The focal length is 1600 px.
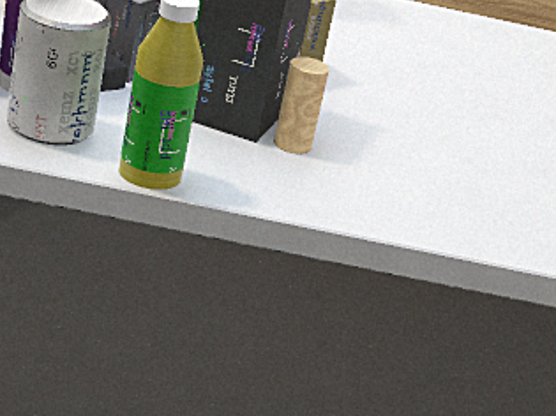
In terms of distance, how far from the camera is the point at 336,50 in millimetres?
1665

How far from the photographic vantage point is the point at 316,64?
1.407 m

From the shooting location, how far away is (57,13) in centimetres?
131.0

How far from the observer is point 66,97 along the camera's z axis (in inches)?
52.12

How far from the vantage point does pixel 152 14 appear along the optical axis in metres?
1.476

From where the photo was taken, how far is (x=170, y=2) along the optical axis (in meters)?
1.253

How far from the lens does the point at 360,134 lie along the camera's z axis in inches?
58.60

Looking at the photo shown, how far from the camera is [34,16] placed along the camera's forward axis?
1300 mm
